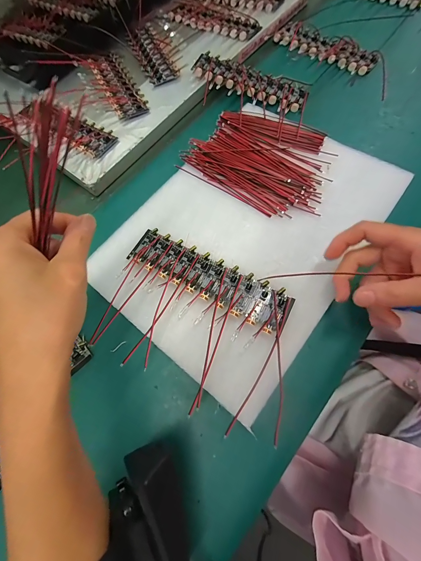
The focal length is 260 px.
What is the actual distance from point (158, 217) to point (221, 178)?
0.089 meters

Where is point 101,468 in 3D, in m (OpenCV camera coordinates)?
(-0.089, 0.146, 0.215)

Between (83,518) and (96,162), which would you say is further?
(96,162)

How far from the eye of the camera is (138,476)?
16.6cm

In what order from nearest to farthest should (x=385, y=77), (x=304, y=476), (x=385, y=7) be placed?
(x=304, y=476) < (x=385, y=77) < (x=385, y=7)

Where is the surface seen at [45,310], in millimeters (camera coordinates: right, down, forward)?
(-83, 14, 125)

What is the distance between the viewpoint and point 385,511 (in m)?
0.184

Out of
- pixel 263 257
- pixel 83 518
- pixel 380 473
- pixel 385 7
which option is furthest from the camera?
pixel 385 7

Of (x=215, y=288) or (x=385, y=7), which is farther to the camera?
(x=385, y=7)

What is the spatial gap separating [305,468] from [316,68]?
536 millimetres

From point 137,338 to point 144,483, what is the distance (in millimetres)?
117

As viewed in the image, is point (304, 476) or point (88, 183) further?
point (304, 476)

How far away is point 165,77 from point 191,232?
25.9 centimetres

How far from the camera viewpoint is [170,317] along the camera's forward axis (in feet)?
0.832

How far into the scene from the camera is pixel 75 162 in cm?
30.4

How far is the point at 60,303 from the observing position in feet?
0.425

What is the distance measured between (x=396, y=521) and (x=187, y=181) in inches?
12.49

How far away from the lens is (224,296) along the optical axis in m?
0.254

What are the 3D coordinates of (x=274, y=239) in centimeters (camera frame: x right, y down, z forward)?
(6.3, -4.7, 28.1)

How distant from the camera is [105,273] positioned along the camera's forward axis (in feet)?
0.868

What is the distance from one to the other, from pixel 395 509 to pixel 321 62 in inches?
19.95

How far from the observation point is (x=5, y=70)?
1.138 ft

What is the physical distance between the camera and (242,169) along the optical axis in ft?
0.992
